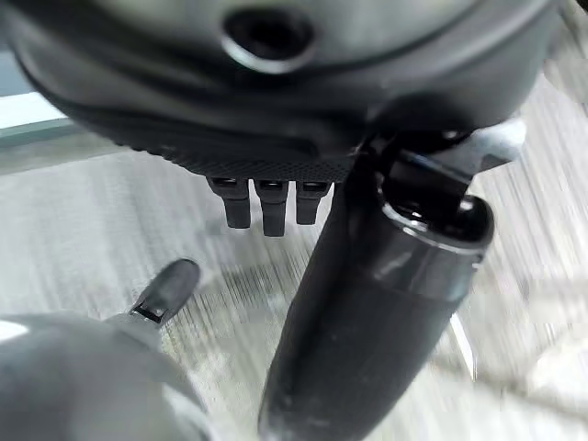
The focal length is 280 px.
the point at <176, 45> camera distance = 4.6 cm.
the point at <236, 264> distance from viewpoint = 59.0 cm.
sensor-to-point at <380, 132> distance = 6.1 cm.
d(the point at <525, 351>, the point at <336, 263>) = 96.8 cm.
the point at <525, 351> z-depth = 76.5 cm.
